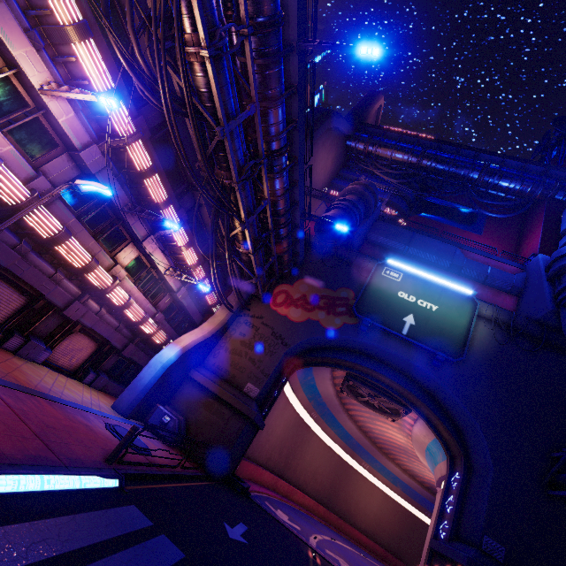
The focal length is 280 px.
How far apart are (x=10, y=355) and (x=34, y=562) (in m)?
10.4

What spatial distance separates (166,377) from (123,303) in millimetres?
4981

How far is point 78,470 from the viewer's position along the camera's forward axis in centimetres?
646

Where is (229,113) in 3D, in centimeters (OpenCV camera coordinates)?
(-213, -675, 1127)

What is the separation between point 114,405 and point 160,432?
280 cm

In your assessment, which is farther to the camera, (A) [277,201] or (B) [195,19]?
(A) [277,201]

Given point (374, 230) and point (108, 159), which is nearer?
point (108, 159)

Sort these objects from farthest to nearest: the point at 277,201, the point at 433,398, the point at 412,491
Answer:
the point at 412,491, the point at 433,398, the point at 277,201

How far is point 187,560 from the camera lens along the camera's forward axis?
6473 mm

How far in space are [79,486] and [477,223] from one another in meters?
48.3

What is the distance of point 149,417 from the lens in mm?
15766

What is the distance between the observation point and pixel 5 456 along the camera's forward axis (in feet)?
16.9

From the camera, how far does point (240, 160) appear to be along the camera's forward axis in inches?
515

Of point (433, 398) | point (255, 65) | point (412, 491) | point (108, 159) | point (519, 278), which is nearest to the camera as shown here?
point (255, 65)

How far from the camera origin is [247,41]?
33.7 feet

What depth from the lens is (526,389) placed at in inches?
691

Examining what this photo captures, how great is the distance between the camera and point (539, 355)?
61.2ft

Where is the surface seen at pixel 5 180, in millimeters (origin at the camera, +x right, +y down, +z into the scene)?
(-8695, -3203, 8875)

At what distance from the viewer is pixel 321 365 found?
78.1 ft

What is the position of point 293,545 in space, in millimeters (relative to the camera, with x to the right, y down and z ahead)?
(519, 13392, 14453)

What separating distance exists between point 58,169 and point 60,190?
5.40 ft

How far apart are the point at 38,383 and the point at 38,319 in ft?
11.7

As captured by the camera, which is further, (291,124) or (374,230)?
(374,230)
